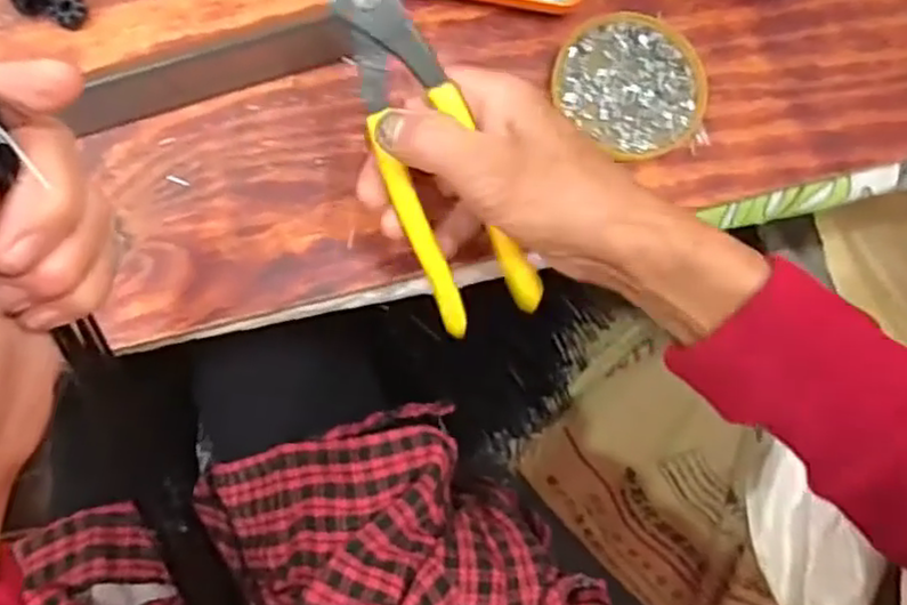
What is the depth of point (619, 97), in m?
0.425
